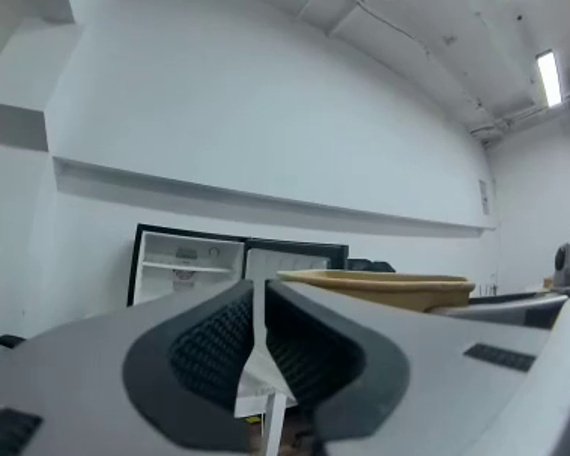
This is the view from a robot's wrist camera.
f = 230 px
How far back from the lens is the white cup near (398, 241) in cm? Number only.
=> No white cup in this image
